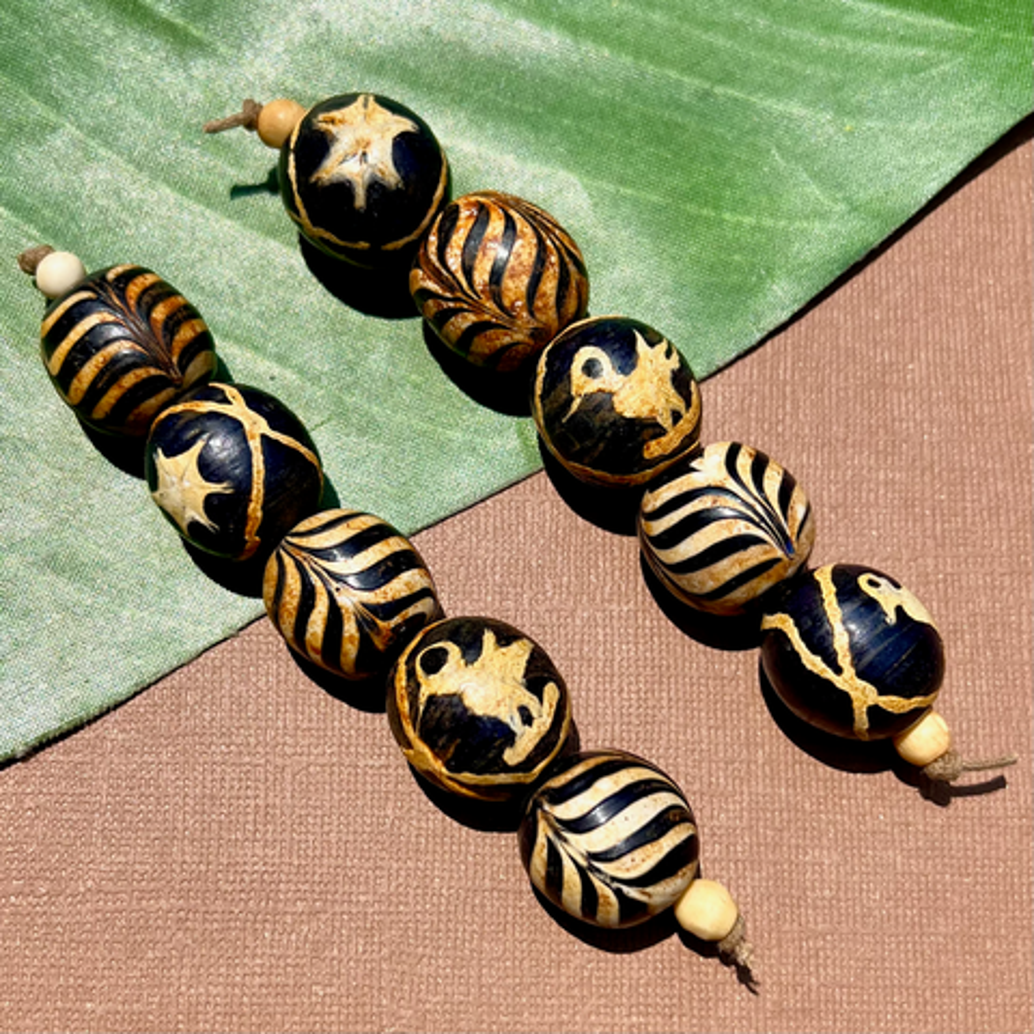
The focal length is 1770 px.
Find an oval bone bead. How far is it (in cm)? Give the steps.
Location: (477, 707)
Opposite edges: (414, 640), (541, 772)
Size in pixels = sqrt((541 - 414)^2 + (772 - 640)^2) = 183 px
Physical size ≈ 2.2 cm
Depth = focal length * physical size / size in pixels = 1770 * 2.2 / 183 = 21.3 cm
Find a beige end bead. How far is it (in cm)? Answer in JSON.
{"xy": [925, 739], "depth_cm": 22.2}
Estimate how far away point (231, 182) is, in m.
0.242
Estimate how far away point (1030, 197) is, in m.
0.250
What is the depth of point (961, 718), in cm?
23.2
